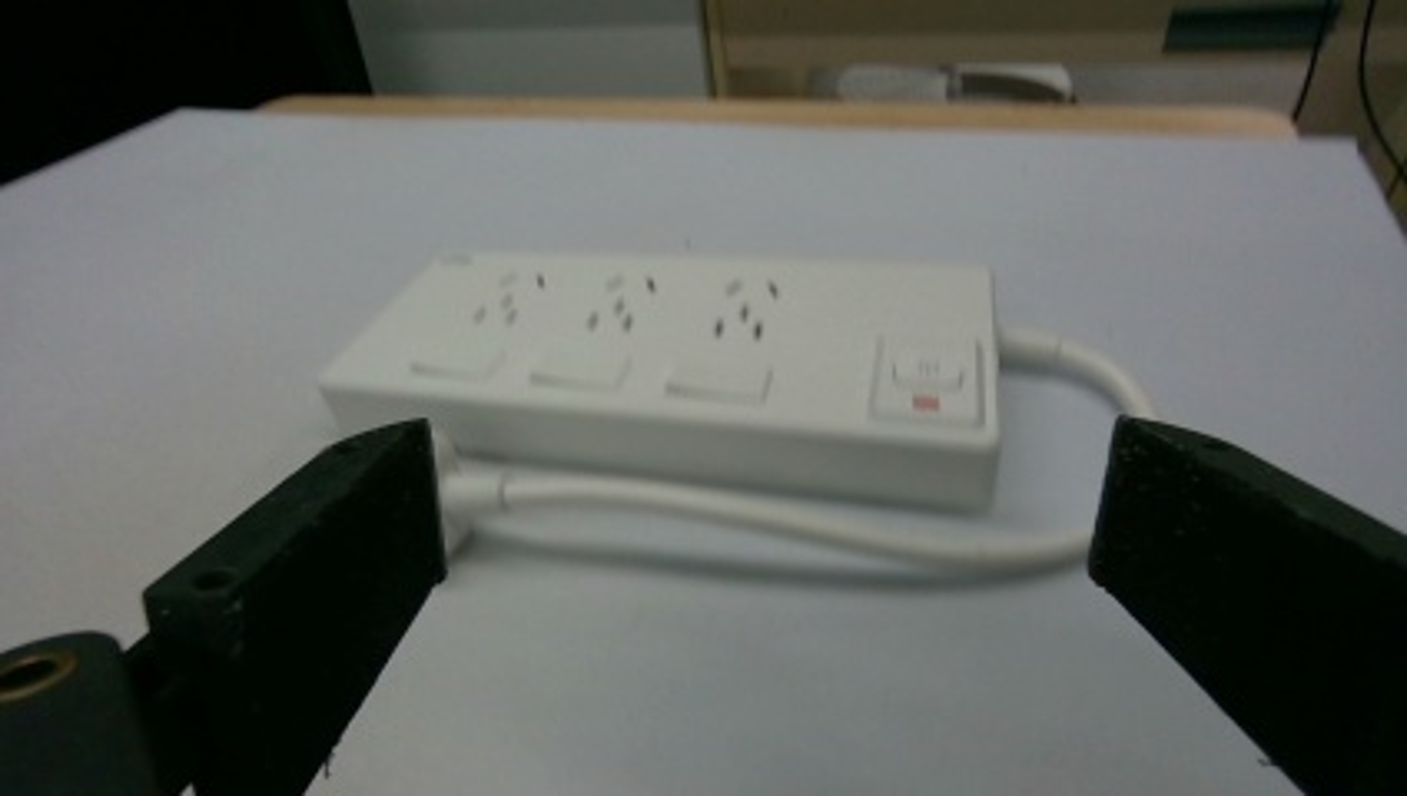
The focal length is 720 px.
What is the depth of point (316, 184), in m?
0.444
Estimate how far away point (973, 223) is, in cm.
30.5
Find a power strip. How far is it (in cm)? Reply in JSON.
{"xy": [758, 373], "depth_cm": 20.8}
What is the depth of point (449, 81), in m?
1.605
